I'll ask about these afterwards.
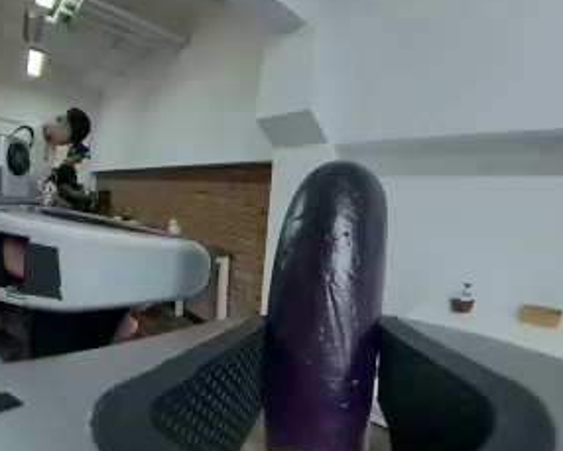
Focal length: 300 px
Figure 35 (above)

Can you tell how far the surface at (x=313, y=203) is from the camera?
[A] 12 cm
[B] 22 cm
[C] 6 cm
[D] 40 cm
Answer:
A
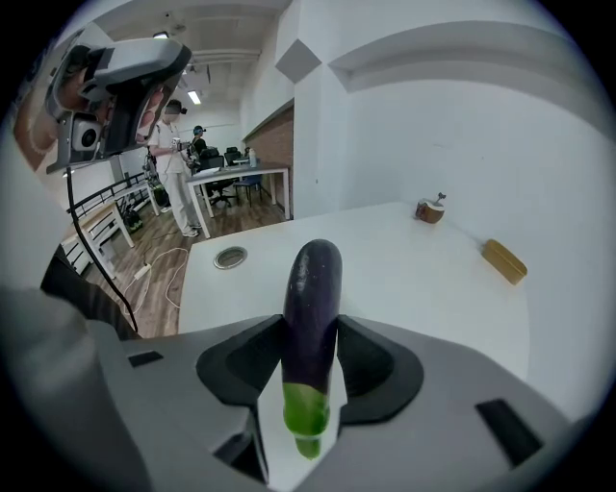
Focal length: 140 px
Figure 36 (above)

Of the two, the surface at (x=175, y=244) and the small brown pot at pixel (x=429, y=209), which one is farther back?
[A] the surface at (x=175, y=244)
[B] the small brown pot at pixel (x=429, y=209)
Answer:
A
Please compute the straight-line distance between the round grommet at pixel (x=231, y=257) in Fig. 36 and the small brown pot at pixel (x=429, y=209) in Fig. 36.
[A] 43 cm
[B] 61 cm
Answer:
B
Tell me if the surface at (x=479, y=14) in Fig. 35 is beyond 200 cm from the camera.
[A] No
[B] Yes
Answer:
A
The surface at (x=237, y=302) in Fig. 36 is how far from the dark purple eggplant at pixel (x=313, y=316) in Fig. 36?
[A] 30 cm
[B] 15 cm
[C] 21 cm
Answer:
B
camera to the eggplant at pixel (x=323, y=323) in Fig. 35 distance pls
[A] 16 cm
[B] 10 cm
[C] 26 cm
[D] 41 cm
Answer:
B
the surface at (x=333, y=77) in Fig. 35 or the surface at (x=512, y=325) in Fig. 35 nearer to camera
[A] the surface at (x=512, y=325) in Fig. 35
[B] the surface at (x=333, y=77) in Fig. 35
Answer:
A
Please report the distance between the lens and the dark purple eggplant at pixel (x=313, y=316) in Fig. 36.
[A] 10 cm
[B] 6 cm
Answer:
A
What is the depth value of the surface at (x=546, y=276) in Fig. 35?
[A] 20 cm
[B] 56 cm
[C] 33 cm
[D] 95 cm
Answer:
D
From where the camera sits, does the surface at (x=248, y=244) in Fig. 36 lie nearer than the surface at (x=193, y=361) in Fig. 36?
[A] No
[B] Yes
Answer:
A
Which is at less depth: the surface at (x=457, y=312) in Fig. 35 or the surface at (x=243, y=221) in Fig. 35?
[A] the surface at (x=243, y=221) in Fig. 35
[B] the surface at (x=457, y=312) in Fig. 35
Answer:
B
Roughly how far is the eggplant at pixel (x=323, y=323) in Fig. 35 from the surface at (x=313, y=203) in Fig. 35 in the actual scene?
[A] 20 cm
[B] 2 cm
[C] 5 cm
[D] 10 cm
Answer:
C
